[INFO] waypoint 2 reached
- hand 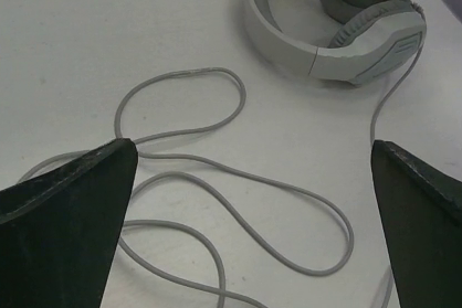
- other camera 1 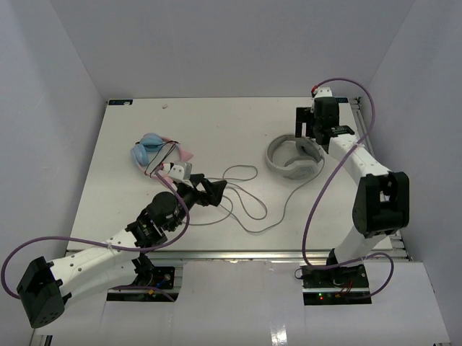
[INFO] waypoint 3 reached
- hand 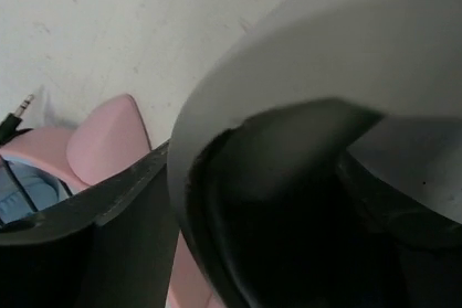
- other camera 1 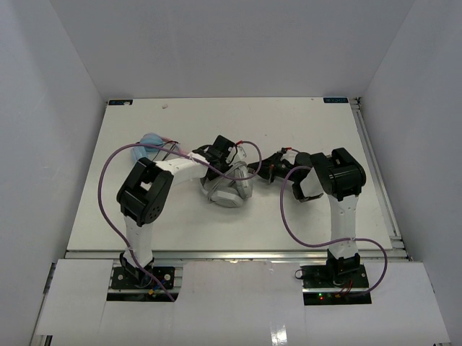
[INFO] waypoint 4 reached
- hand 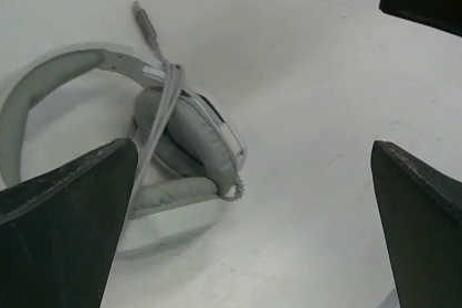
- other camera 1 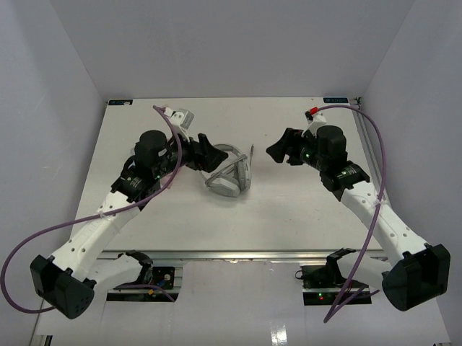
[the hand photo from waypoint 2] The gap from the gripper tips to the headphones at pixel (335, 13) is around four hundred thirty-eight millimetres.
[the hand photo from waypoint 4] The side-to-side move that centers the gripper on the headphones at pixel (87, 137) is one hundred sixty-seven millimetres to the left.
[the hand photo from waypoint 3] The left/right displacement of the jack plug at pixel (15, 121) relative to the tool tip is one hundred thirty-three millimetres to the left.
